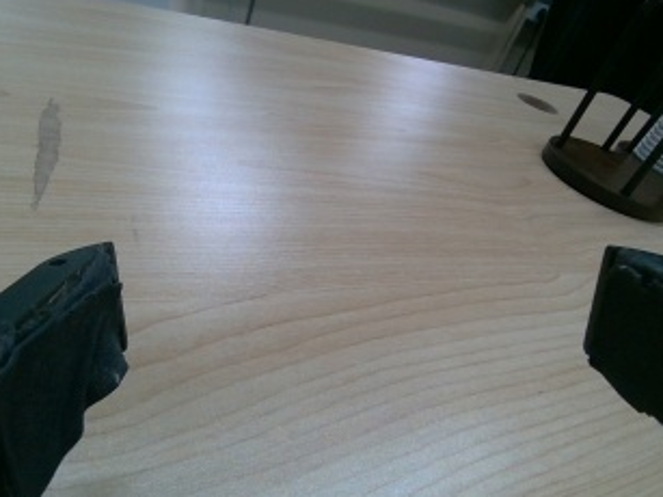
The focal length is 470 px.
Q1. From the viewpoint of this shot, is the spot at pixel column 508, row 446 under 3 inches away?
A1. no

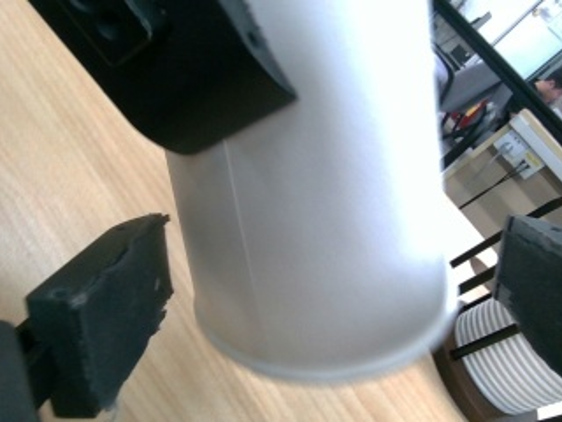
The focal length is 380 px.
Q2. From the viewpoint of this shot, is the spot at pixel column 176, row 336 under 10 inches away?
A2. yes

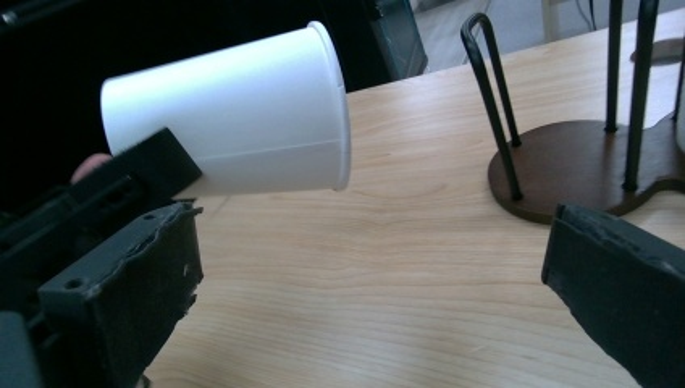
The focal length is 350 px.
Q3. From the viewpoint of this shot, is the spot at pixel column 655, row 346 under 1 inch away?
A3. no

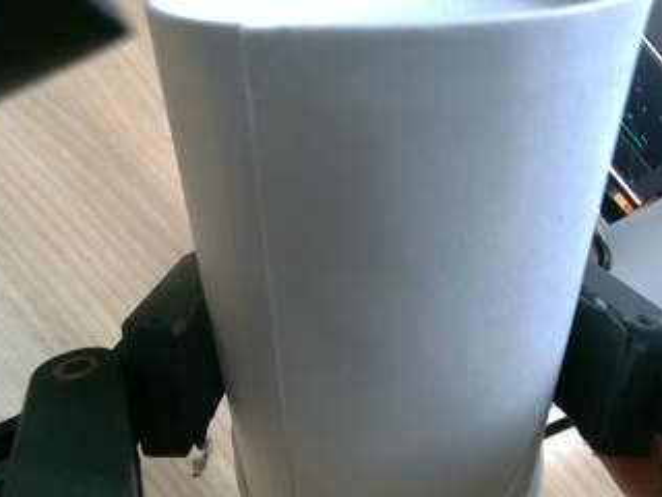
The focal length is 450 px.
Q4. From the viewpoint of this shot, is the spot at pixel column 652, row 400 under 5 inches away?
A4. yes

